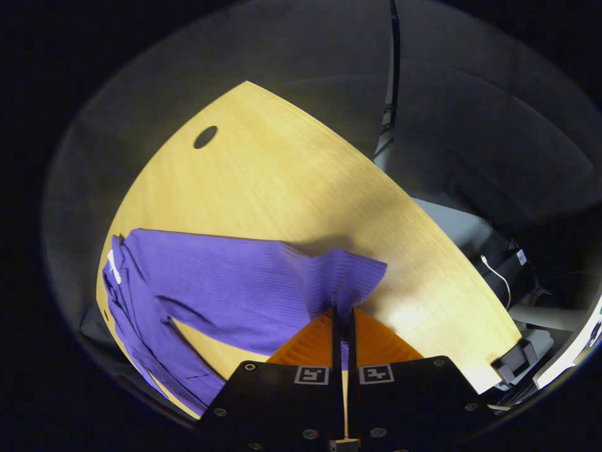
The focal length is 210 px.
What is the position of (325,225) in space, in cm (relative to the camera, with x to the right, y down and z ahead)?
(2.3, 0.0, 18.6)

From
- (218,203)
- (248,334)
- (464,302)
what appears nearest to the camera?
(464,302)

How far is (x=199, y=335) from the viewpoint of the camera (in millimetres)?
204

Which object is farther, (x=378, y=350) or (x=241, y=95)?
(x=241, y=95)

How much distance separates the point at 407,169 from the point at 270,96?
808 mm

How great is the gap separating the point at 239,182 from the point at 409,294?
0.741 ft

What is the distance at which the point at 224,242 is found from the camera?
216 mm

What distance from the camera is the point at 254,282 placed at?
0.634 feet

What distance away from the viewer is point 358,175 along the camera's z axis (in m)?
0.187

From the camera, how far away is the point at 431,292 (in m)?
0.139

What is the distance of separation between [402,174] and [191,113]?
0.958m

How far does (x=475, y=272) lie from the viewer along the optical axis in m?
0.127

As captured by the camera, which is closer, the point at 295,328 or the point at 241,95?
the point at 295,328

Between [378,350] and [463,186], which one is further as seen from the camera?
[463,186]

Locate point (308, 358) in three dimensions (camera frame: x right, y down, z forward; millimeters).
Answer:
(0, 73, 79)

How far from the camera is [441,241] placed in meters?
0.146

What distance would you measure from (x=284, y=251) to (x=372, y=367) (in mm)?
142

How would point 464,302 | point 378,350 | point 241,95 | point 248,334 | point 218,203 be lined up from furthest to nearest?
point 241,95 > point 218,203 > point 248,334 > point 464,302 > point 378,350

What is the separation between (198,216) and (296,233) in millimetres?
144

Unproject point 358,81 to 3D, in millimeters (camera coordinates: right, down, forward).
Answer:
(125, -435, 382)

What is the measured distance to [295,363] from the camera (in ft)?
0.244

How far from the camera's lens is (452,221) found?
0.845m
